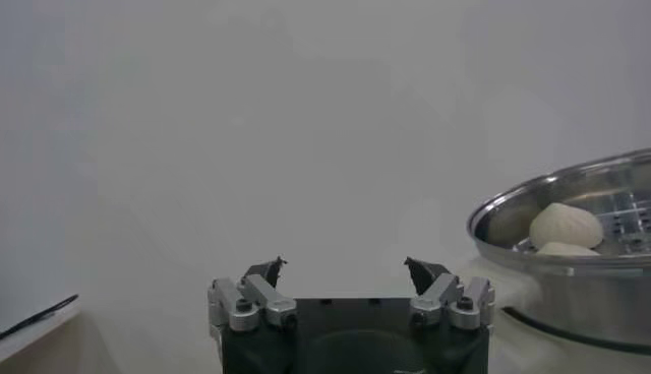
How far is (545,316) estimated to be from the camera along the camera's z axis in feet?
0.903

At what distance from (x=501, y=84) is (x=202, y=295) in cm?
69.7

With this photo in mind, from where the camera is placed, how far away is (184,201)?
63.0 centimetres

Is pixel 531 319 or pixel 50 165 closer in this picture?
pixel 531 319

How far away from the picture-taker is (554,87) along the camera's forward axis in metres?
0.609

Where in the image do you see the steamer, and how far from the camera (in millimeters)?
[509,220], 438 millimeters

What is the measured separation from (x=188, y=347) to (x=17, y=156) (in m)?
0.483

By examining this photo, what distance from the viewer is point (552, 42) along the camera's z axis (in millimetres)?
596

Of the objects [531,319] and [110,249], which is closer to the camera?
[531,319]

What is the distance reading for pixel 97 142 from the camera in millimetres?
606

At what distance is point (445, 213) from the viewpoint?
64.6 cm

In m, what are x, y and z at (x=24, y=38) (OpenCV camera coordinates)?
(-0.522, -0.259, 0.573)

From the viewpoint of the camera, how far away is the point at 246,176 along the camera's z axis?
625 millimetres

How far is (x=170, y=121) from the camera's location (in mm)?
605

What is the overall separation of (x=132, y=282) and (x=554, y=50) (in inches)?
35.74

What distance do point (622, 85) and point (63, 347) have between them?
3.927 ft

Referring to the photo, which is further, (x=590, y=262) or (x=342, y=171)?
(x=342, y=171)

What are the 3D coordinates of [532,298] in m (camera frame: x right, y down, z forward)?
(0.170, 0.091, 0.275)
